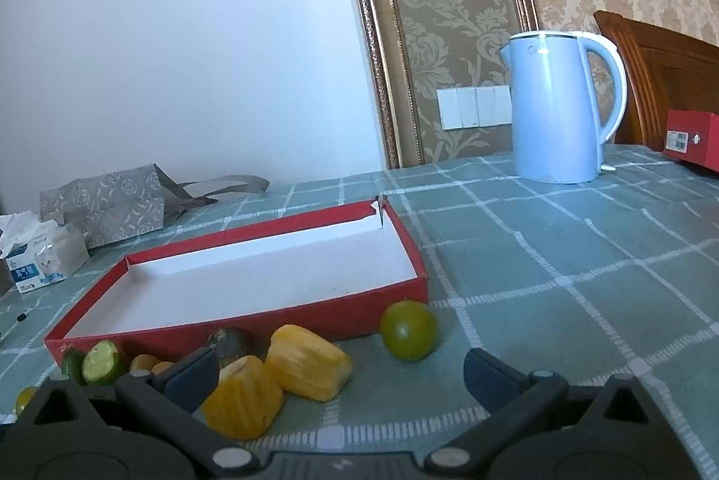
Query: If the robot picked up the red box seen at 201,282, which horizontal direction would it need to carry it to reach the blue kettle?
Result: Right.
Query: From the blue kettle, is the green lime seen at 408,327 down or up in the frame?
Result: Down.
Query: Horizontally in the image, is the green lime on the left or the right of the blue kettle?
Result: Left.
